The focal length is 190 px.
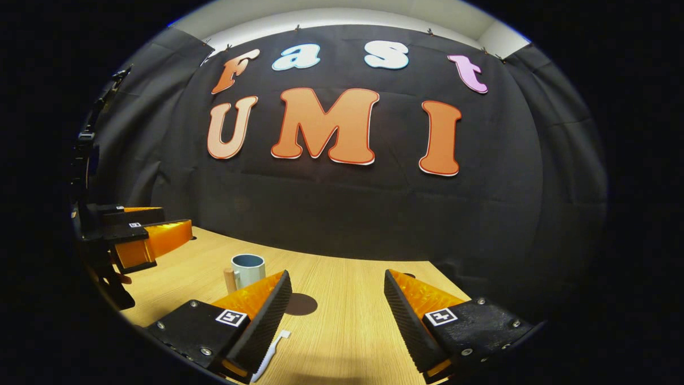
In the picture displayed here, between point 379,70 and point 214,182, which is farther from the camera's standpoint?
point 214,182

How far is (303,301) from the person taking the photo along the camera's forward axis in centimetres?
32.3

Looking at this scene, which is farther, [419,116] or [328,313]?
[419,116]

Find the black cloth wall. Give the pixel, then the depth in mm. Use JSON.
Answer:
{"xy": [368, 212], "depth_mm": 587}

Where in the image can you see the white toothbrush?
(271, 348)

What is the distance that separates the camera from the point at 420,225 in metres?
0.573

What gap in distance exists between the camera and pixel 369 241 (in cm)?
60.3

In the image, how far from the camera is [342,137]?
55.4cm

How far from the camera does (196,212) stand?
0.681 meters

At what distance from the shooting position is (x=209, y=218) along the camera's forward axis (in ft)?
2.209

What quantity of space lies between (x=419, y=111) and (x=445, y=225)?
45.4 cm

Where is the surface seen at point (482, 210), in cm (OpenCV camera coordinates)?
(52.8, 7.3, 52.8)

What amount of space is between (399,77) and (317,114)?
343 mm

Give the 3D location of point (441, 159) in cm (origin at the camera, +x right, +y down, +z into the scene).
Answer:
(32.9, -12.2, 52.6)

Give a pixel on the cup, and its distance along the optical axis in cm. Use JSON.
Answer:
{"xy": [248, 269], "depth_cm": 29.0}

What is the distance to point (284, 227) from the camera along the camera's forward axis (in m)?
0.634

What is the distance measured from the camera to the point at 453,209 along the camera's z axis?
546 mm

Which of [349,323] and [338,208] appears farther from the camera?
[338,208]

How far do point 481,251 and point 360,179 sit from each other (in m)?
0.610

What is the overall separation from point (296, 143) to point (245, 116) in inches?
11.19
